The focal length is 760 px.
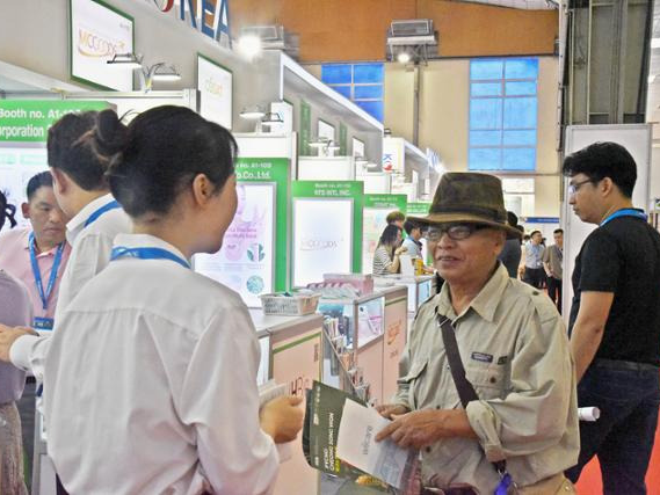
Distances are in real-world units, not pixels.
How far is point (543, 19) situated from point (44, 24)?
1760 cm

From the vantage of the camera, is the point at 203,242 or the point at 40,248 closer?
the point at 203,242

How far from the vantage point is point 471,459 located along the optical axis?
180cm

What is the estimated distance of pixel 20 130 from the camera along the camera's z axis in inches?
146

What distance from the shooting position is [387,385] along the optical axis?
5181 millimetres

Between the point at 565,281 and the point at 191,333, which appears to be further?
the point at 565,281

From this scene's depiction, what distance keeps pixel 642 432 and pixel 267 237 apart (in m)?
4.02

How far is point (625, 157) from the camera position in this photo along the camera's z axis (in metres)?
2.68

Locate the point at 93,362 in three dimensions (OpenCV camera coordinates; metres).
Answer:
(-0.37, 0.18, 1.20)

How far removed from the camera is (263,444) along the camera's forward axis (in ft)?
4.06

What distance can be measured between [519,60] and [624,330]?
20998 mm

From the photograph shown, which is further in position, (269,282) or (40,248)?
(269,282)

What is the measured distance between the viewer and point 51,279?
3062 mm

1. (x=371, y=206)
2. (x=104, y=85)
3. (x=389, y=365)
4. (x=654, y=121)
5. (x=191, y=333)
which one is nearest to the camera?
(x=191, y=333)

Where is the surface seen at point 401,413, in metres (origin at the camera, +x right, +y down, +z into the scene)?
(0.18, 0.42, 1.95)

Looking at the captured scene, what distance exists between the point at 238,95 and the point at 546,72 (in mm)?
15441

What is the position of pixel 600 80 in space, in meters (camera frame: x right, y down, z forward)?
(2.26, -1.40, 6.42)

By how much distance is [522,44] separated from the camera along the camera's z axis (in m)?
21.9

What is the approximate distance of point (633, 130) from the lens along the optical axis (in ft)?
19.0

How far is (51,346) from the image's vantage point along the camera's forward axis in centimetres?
127

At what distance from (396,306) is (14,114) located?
2.77 m

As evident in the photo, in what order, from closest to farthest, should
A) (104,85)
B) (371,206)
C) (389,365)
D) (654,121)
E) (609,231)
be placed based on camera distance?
(609,231) < (389,365) < (104,85) < (371,206) < (654,121)

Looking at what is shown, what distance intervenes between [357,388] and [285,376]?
5.10ft
